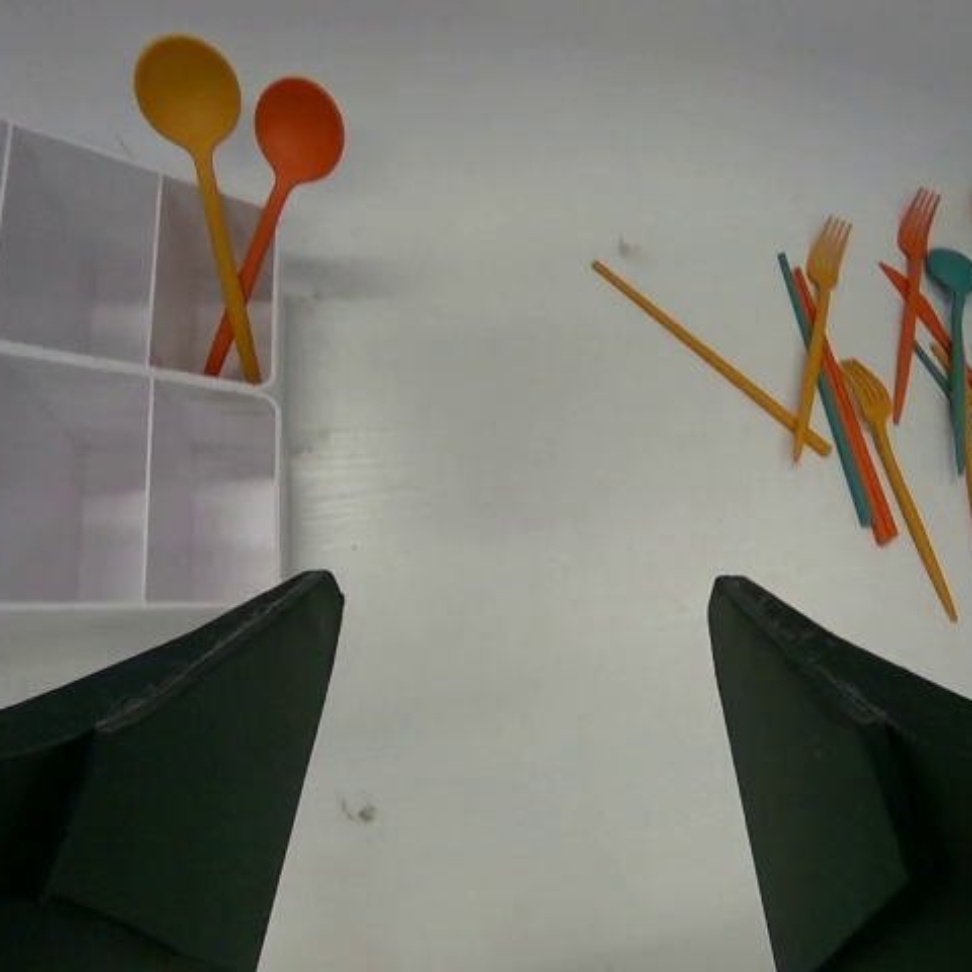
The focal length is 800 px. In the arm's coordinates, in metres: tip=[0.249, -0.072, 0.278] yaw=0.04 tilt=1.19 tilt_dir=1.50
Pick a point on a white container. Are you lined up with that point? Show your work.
White container: pixel (96, 476)
Spot straight below the gripper: (404, 679)
Offset right in the picture ≈ -0.153 m
Offset up in the picture ≈ 0.091 m
Picture right, in the arm's axes = (cos(yaw), sin(yaw)) = (cos(0.04), sin(0.04)) = (0.999, 0.040)
Picture up, in the arm's axes = (-sin(yaw), cos(yaw)) = (-0.040, 0.999)
Move = offset right × picture right + offset up × picture up = -0.153 × (0.999, 0.040) + 0.091 × (-0.040, 0.999) = (-0.156, 0.085) m
New position = tip + move = (0.249, -0.072) + (-0.156, 0.085) = (0.093, 0.013) m
Distance to move = √((-0.156)² + 0.085²) = 0.178 m
Lined up (within 0.02 m)? 0.178 ≥ 0.02, so no
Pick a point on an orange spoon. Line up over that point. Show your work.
Orange spoon: pixel (298, 116)
Spot straight below the gripper: (404, 679)
Offset right in the picture ≈ -0.069 m
Offset up in the picture ≈ 0.234 m
Picture right, in the arm's axes = (cos(yaw), sin(yaw)) = (cos(0.04), sin(0.04)) = (0.999, 0.040)
Picture up, in the arm's axes = (-sin(yaw), cos(yaw)) = (-0.040, 0.999)
Move = offset right × picture right + offset up × picture up = -0.069 × (0.999, 0.040) + 0.234 × (-0.040, 0.999) = (-0.078, 0.231) m
New position = tip + move = (0.249, -0.072) + (-0.078, 0.231) = (0.171, 0.159) m
Distance to move = √((-0.078)² + 0.231²) = 0.244 m
Lined up before moving (within 0.02 m)? 0.244 ≥ 0.02, so no
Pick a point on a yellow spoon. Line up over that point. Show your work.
Yellow spoon: pixel (185, 82)
Spot straight below the gripper: (404, 679)
Offset right in the picture ≈ -0.113 m
Offset up in the picture ≈ 0.231 m
Picture right, in the arm's axes = (cos(yaw), sin(yaw)) = (cos(0.04), sin(0.04)) = (0.999, 0.040)
Picture up, in the arm's axes = (-sin(yaw), cos(yaw)) = (-0.040, 0.999)
Move = offset right × picture right + offset up × picture up = -0.113 × (0.999, 0.040) + 0.231 × (-0.040, 0.999) = (-0.122, 0.226) m
New position = tip + move = (0.249, -0.072) + (-0.122, 0.226) = (0.127, 0.154) m
Distance to move = √((-0.122)² + 0.226²) = 0.257 m
Lined up before moving (within 0.02 m)? 0.257 ≥ 0.02, so no
